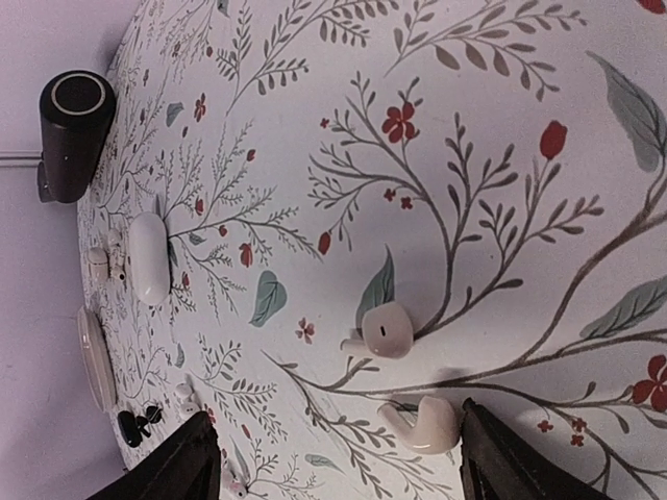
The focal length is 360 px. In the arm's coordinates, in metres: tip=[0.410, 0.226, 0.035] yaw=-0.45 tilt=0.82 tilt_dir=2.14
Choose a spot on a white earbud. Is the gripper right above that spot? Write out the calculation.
White earbud: pixel (434, 434)
Where the gripper would land: (393, 396)
Gap right in the picture ≈ 0.020 m
Gap up in the picture ≈ -0.006 m
Picture right, in the arm's axes = (cos(yaw), sin(yaw)) = (cos(-0.45), sin(-0.45)) = (0.900, -0.435)
Picture up, in the arm's axes = (-sin(yaw), cos(yaw)) = (0.435, 0.900)
Move = gap right × picture right + gap up × picture up = 0.020 × (0.900, -0.435) + (-0.006) × (0.435, 0.900) = (0.015, -0.014) m
Target = tip + move = (0.410, 0.226) + (0.015, -0.014) = (0.425, 0.212) m
Length of the move = √(0.015² + (-0.014)²) = 0.021 m
Lined up (within 0.02 m)? 0.021 ≥ 0.02, so no
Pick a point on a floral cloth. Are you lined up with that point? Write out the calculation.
Floral cloth: pixel (452, 158)
Where the gripper would land: (393, 396)
Gap right in the picture ≈ 0.021 m
Gap up in the picture ≈ 0.077 m
Picture right, in the arm's axes = (cos(yaw), sin(yaw)) = (cos(-0.45), sin(-0.45)) = (0.900, -0.435)
Picture up, in the arm's axes = (-sin(yaw), cos(yaw)) = (0.435, 0.900)
Move = gap right × picture right + gap up × picture up = 0.021 × (0.900, -0.435) + 0.077 × (0.435, 0.900) = (0.052, 0.060) m
Target = tip + move = (0.410, 0.226) + (0.052, 0.060) = (0.462, 0.286) m
Length of the move = √(0.052² + 0.060²) = 0.079 m
Lined up (within 0.02 m)? 0.079 ≥ 0.02, so no
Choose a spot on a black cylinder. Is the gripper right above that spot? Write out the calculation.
Black cylinder: pixel (77, 101)
Where the gripper would land: (393, 396)
Gap right in the picture ≈ -0.367 m
Gap up in the picture ≈ 0.216 m
Picture right, in the arm's axes = (cos(yaw), sin(yaw)) = (cos(-0.45), sin(-0.45)) = (0.900, -0.435)
Picture up, in the arm's axes = (-sin(yaw), cos(yaw)) = (0.435, 0.900)
Move = gap right × picture right + gap up × picture up = -0.367 × (0.900, -0.435) + 0.216 × (0.435, 0.900) = (-0.236, 0.354) m
Target = tip + move = (0.410, 0.226) + (-0.236, 0.354) = (0.174, 0.580) m
Length of the move = √((-0.236)² + 0.354²) = 0.425 m
Lined up (within 0.02 m)? 0.425 ≥ 0.02, so no
